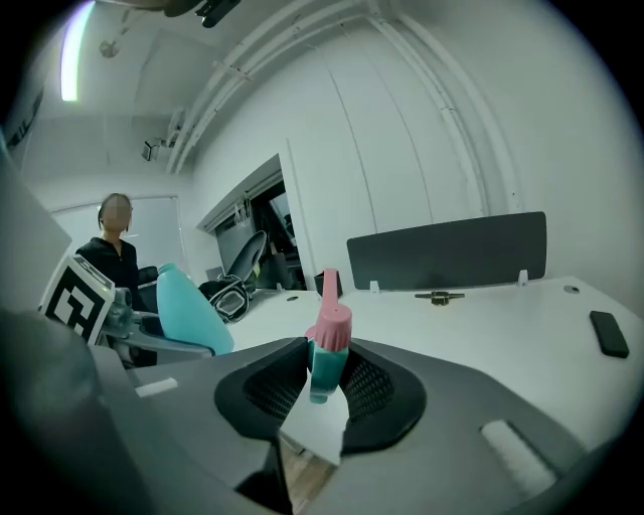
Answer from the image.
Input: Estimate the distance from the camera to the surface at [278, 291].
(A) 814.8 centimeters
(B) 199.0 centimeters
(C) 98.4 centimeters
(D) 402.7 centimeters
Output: (C)
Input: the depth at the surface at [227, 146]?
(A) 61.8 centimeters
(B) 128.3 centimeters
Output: (B)
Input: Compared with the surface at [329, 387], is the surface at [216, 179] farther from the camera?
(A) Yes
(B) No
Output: (A)
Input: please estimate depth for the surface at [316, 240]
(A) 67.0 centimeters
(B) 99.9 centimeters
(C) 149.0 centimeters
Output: (B)
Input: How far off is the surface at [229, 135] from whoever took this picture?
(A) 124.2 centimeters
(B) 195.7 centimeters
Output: (A)
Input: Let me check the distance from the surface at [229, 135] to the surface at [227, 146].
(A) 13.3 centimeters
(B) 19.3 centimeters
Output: (A)
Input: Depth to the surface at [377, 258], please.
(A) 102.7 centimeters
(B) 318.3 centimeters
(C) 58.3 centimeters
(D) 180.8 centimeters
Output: (C)
